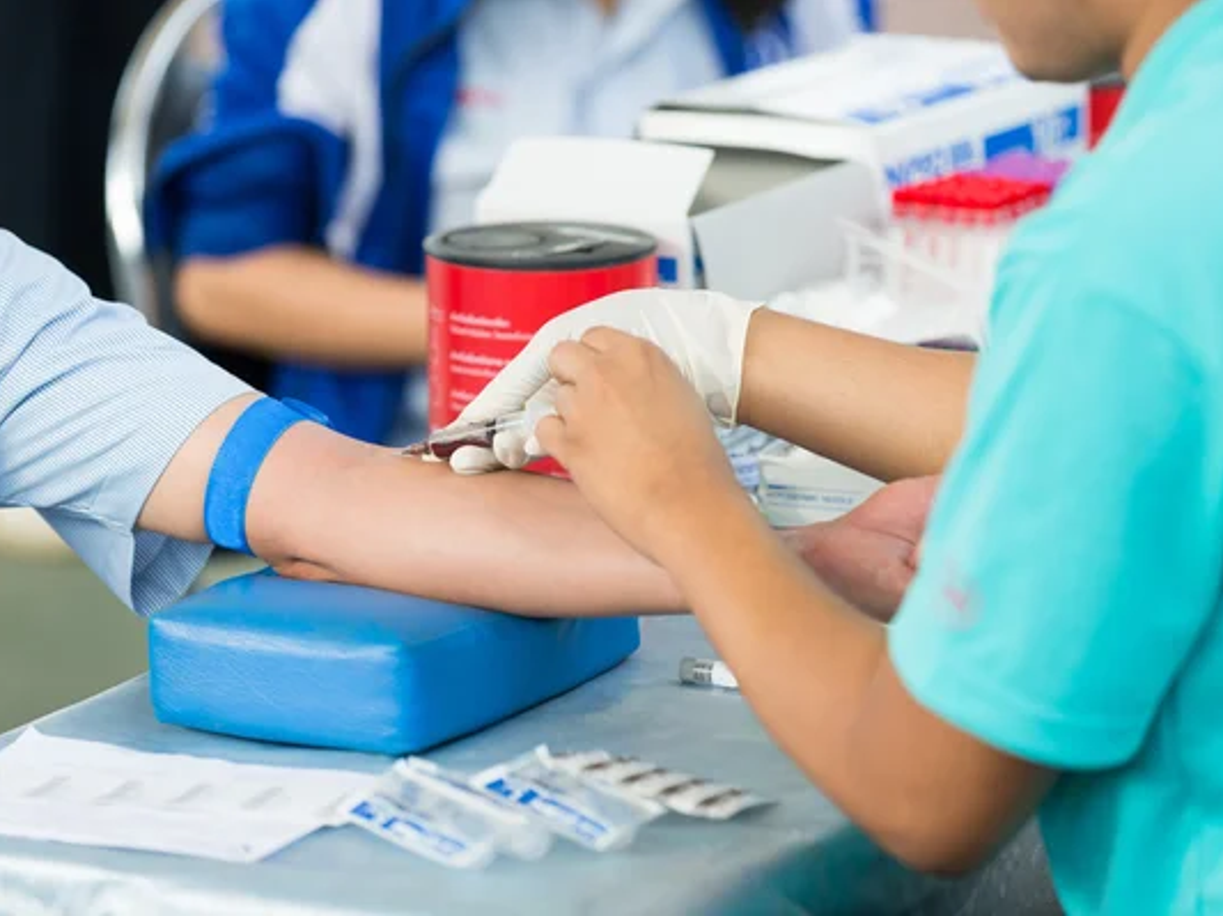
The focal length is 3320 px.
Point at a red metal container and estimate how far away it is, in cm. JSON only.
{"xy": [515, 295], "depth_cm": 207.2}
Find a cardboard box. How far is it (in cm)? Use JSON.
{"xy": [886, 109], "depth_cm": 250.5}
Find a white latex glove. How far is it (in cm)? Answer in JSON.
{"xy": [629, 313], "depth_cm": 198.3}
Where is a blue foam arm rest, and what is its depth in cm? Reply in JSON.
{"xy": [361, 664], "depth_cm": 173.3}
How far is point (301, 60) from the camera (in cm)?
287.3
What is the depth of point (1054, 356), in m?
1.399
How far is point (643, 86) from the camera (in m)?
3.029
